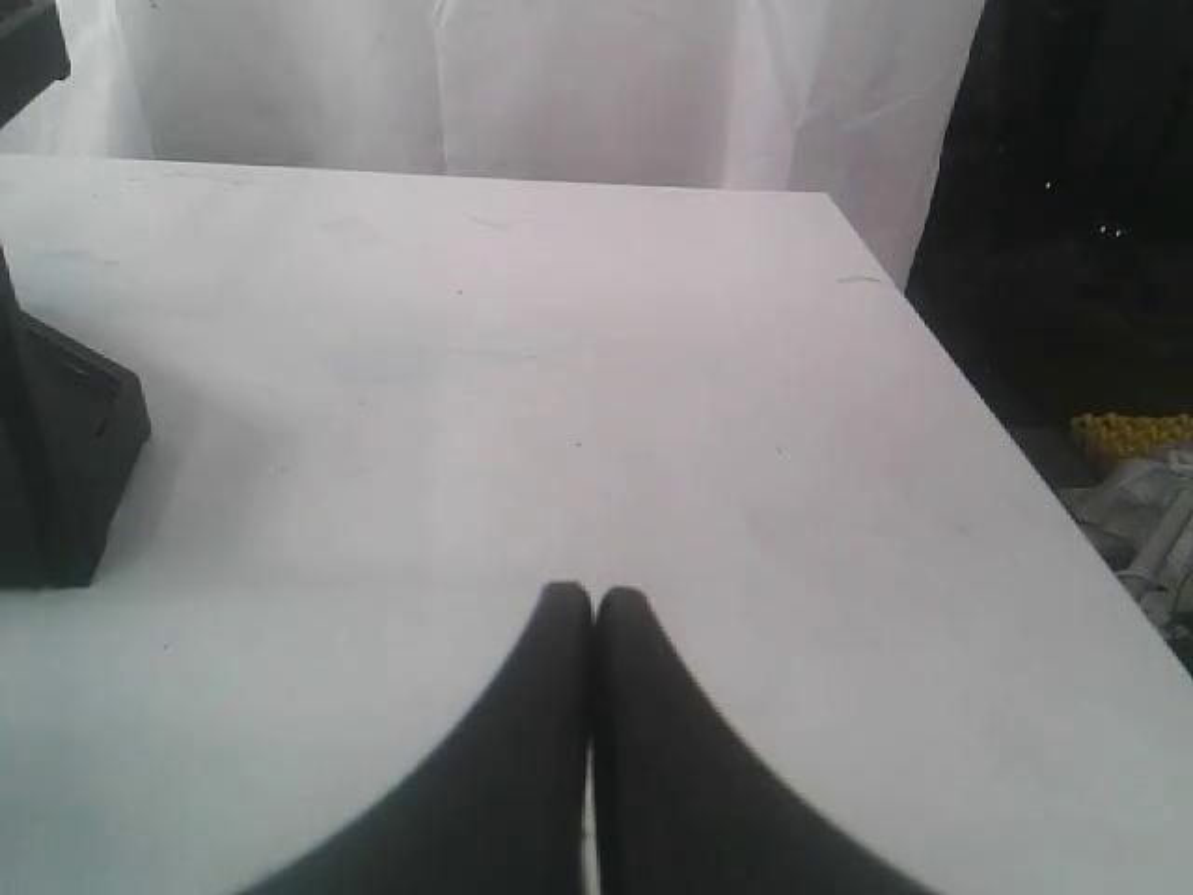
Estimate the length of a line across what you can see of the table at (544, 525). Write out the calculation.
True size ≈ 39.7 cm
Edge pixels: (114, 525), (1072, 525)
Apparent size = 1072 - 114 = 958 px
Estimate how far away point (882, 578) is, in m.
0.36
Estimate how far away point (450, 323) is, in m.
0.52
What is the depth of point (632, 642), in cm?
10.0
